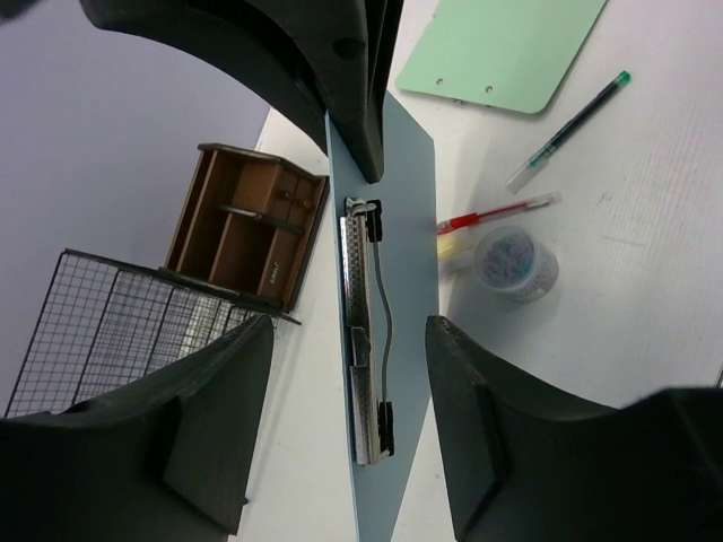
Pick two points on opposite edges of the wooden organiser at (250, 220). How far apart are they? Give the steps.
Real size: about 18.2 cm
Opposite edges: (184, 206), (312, 243)
Apparent size = sqrt((312 - 184)^2 + (243 - 206)^2) = 133 px
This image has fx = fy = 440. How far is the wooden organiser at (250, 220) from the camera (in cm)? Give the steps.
Depth = focal length * real size / apparent size = 440 * 18.2 / 133 = 60.2 cm
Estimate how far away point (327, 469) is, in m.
0.513
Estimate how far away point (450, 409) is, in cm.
10.7
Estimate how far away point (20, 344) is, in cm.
60.5
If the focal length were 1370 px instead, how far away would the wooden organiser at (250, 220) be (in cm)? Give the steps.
Depth = focal length * real size / apparent size = 1370 * 18.2 / 133 = 187.5 cm
